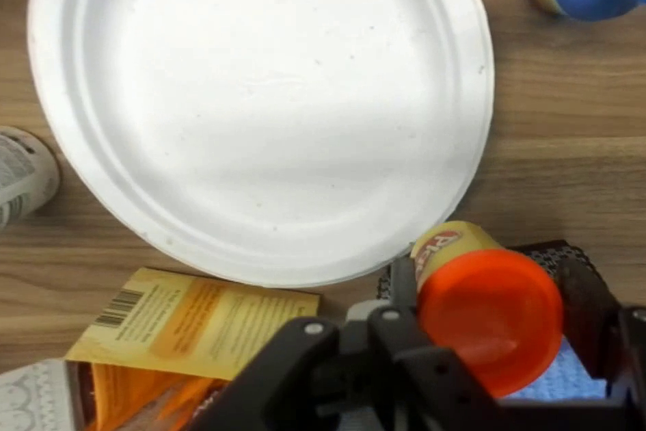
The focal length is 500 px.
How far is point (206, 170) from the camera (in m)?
0.276
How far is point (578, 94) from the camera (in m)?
0.259
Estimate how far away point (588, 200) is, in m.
0.285
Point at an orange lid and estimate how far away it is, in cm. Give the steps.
Position in the image: (493, 322)
Opposite edges: (444, 265), (551, 362)
Size in pixels = √((551 − 444)² + (362 − 265)²) = 144 px
Real size ≈ 4.7 cm
Distance from the camera = focal length × real size / size in pixels = 500 × 4.7 / 144 = 16.3 cm
